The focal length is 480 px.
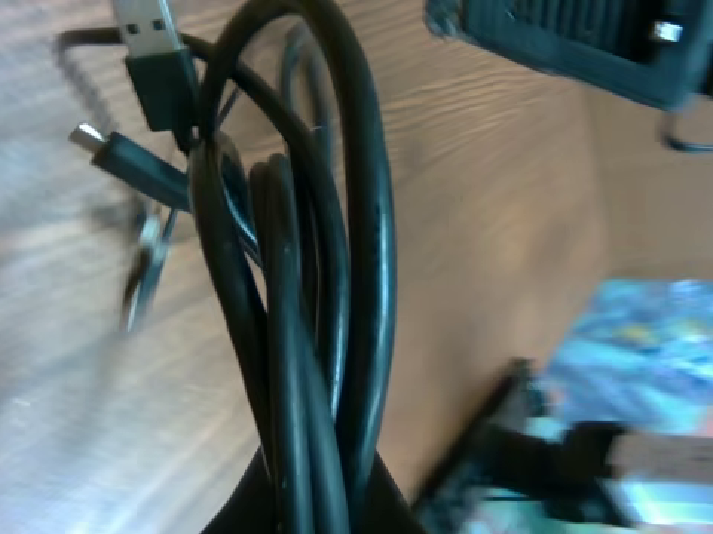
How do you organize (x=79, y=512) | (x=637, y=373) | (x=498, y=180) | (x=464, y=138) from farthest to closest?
1. (x=637, y=373)
2. (x=498, y=180)
3. (x=464, y=138)
4. (x=79, y=512)

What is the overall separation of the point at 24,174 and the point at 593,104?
33.89 inches

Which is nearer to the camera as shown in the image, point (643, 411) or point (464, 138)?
point (464, 138)

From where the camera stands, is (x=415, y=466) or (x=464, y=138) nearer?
(x=415, y=466)

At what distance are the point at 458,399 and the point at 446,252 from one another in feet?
0.541

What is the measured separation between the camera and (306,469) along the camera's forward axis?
0.063 m

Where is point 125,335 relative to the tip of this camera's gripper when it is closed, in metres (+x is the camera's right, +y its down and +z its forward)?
(-0.130, 0.007, 0.182)

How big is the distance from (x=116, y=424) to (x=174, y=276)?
0.094 m

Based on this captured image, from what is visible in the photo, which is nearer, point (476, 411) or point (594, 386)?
point (476, 411)

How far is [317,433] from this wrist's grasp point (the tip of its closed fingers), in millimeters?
32

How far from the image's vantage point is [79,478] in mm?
258

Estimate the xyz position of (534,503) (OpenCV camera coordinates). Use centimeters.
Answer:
(16.4, 22.1, 45.6)

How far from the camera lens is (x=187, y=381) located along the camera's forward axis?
307mm

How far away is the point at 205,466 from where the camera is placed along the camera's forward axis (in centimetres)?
31.6

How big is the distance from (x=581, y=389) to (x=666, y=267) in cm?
37.2

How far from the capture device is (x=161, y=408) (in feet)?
0.962

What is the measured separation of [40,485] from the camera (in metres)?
0.244

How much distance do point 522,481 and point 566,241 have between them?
0.426 metres

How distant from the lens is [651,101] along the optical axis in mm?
164

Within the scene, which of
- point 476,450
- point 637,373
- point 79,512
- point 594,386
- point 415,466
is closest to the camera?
point 79,512

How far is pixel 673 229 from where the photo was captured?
846 millimetres

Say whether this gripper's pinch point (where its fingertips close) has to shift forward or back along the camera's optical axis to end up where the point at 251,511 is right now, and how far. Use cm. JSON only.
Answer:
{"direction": "back", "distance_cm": 3.7}

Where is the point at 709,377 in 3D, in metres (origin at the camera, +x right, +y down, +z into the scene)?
(0.660, 0.208, 0.937)

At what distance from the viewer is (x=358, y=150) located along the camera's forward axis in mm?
73

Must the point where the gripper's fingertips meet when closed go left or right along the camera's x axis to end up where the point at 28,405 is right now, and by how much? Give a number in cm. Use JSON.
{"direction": "left", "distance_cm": 16.5}

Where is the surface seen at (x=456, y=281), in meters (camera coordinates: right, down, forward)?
(0.110, 0.016, 0.542)

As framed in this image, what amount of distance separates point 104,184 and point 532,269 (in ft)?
1.867
